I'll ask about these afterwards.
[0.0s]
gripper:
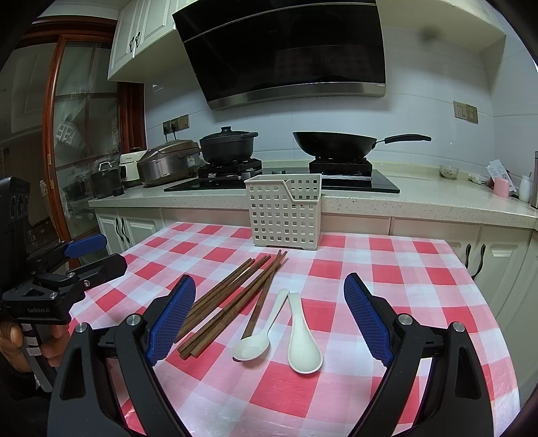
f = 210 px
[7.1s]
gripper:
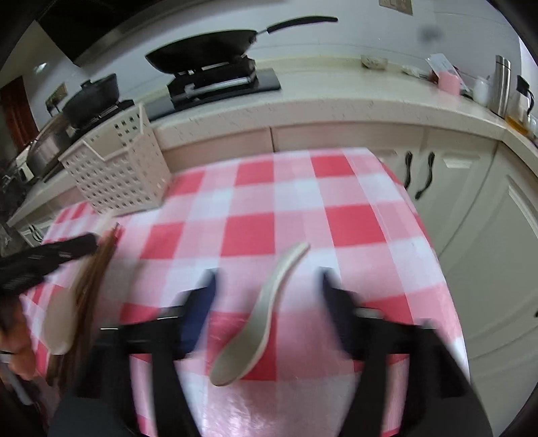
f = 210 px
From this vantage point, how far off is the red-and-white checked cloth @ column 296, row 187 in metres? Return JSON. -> {"answer_m": 0.261}
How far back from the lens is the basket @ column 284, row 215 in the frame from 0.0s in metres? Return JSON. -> {"answer_m": 0.415}
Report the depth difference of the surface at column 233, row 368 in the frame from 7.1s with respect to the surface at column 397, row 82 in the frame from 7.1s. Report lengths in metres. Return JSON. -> {"answer_m": -0.265}
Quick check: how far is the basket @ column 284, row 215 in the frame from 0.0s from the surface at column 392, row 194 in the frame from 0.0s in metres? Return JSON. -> {"answer_m": 0.275}
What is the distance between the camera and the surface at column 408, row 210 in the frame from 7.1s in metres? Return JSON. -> {"answer_m": 0.207}
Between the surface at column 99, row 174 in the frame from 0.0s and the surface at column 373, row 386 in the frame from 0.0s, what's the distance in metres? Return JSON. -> {"answer_m": 1.327}
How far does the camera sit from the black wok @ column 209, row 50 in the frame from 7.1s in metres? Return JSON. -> {"answer_m": 0.320}
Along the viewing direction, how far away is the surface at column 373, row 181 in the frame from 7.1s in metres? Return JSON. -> {"answer_m": 0.251}
